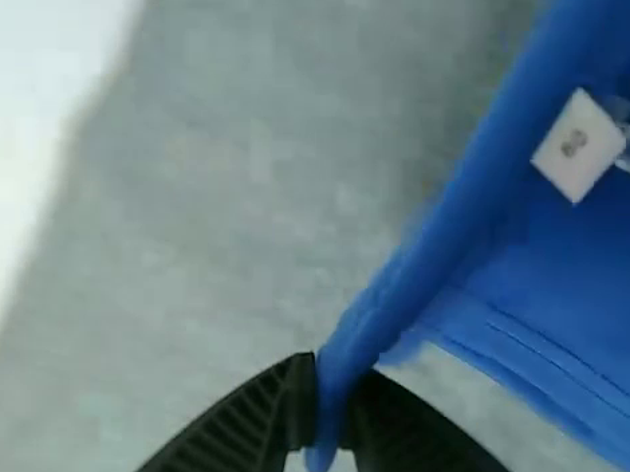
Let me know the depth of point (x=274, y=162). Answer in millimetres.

It's roughly 272mm from the lens.

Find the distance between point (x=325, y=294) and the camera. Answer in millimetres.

255mm from the camera.

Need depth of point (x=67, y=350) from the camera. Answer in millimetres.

Its depth is about 358mm.

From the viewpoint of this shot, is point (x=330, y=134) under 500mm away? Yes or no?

Yes

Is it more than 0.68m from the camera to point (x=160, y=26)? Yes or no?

No

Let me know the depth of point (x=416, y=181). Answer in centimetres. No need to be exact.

The depth is 23cm.

